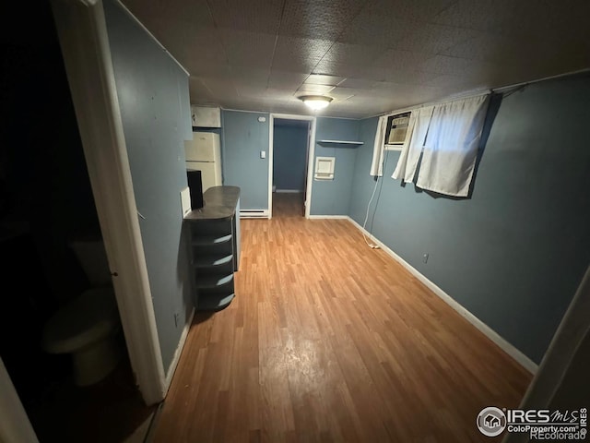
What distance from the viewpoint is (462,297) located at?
2.31 meters

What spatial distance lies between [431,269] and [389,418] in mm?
1802

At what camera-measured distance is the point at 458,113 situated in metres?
2.26

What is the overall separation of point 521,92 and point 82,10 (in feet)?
8.92

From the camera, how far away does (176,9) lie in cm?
98

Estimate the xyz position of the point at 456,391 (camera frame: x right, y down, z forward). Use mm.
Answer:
(1122, 1180, 1573)

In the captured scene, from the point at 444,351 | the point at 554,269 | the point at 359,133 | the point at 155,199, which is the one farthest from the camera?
the point at 359,133

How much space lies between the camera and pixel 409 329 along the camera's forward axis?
2104mm

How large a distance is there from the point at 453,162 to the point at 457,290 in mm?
1317

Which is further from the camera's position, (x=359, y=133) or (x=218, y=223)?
(x=359, y=133)

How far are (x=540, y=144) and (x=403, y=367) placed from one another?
1.95 m

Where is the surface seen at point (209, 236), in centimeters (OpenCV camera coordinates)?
(-78, 14, 208)

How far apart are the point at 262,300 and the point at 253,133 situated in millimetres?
3173

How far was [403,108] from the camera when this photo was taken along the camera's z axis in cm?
319

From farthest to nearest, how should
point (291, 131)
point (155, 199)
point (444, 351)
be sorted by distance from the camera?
point (291, 131), point (444, 351), point (155, 199)

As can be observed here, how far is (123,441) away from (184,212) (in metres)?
1.42

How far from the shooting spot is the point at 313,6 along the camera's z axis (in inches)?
35.6

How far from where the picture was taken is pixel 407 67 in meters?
1.54

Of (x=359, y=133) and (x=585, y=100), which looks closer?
(x=585, y=100)

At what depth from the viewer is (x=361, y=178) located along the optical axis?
4453 mm

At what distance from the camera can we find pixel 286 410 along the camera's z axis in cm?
141

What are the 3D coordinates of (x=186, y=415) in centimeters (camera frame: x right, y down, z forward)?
(-65, 116, 135)
